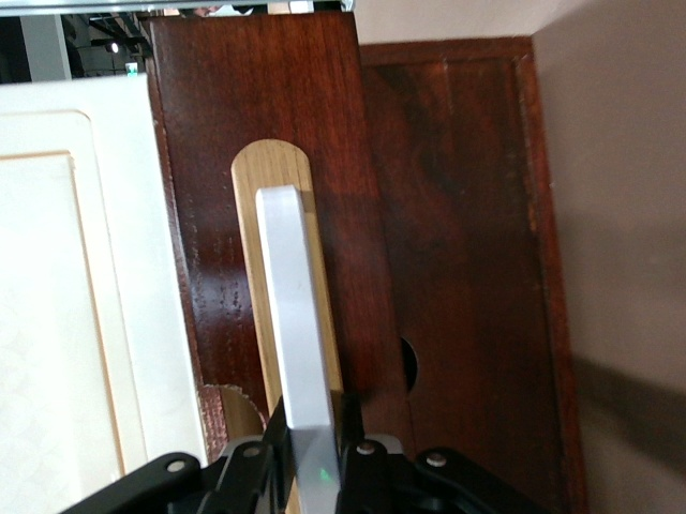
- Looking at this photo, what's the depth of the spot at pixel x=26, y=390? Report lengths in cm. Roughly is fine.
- roughly 20 centimeters
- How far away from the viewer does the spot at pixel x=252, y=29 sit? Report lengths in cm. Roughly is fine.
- roughly 15 centimeters
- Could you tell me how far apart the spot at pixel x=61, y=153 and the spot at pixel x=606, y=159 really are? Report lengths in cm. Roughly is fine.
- roughly 25 centimeters
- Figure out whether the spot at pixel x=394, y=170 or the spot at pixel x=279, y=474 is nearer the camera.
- the spot at pixel x=279, y=474
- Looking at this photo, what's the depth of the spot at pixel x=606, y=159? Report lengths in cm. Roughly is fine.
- roughly 19 centimeters
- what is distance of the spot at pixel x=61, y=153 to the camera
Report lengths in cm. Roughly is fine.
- roughly 20 centimeters
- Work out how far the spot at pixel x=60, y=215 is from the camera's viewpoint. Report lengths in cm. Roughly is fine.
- roughly 20 centimeters
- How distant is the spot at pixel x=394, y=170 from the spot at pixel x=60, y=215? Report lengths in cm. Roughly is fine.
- roughly 17 centimeters
